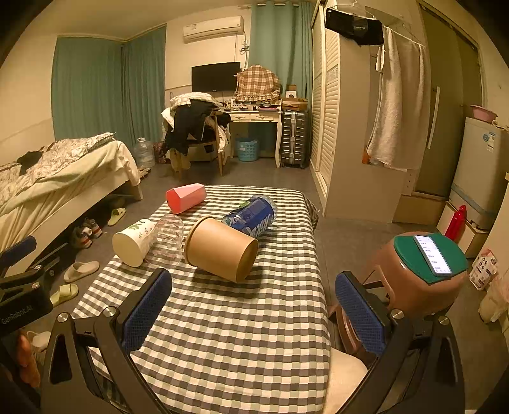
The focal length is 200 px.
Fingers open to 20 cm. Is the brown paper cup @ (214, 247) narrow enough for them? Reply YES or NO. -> YES.
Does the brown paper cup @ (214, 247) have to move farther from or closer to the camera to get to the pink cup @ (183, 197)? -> Farther.
